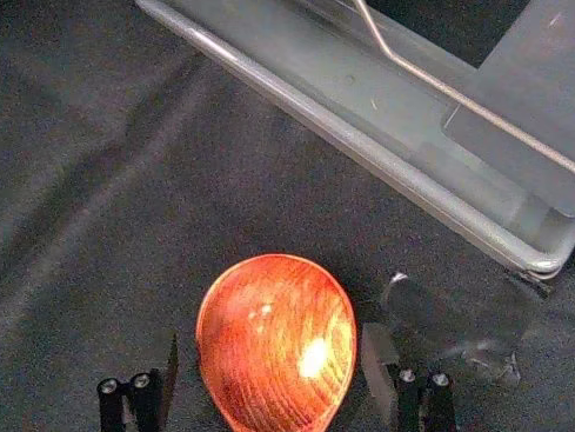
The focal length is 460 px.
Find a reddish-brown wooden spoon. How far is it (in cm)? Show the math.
Pixel: (276, 325)
Edges: (198, 347), (355, 343)
Size in the image = sqrt((355 - 198)**2 + (347 - 343)**2) = 157 px
Real size ~ 5.8 cm
Depth = focal length * real size / size in the image = 460 * 5.8 / 157 = 17.0 cm
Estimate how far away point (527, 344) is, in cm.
18.9
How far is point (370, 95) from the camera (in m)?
0.22
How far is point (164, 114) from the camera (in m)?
0.23
